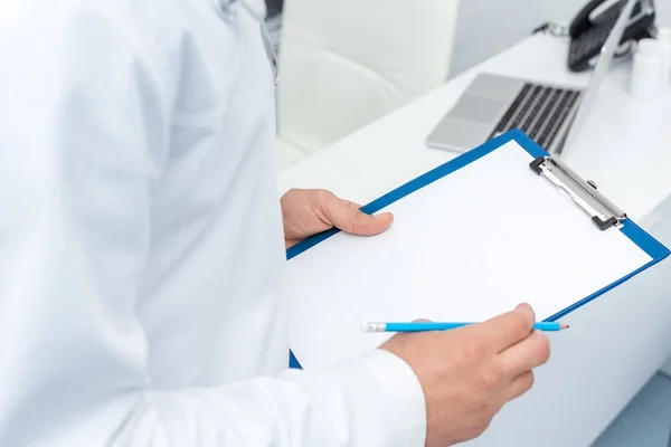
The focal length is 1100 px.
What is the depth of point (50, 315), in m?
0.75
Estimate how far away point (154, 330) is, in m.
0.88
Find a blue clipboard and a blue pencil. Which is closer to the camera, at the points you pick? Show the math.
Blue clipboard: pixel (538, 167), depth: about 114.4 cm
Blue pencil: pixel (440, 326), depth: about 98.2 cm
Comparison: 98.2 < 114.4
Closer to the camera: blue pencil
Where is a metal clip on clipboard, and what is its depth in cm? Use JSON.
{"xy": [579, 192], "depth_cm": 111.9}
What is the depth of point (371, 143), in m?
1.44
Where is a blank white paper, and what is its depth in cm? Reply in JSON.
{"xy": [454, 258], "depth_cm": 109.1}
